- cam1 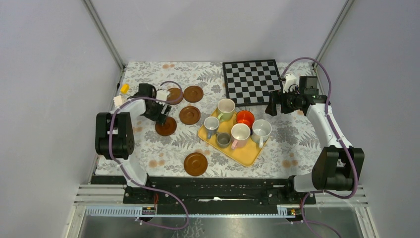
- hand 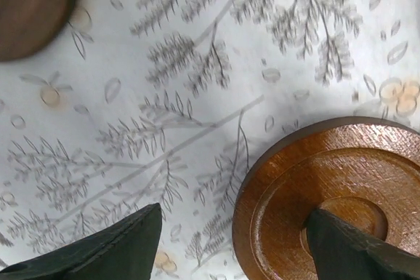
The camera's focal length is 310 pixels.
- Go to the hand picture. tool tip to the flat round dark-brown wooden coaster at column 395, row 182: 0.07 m
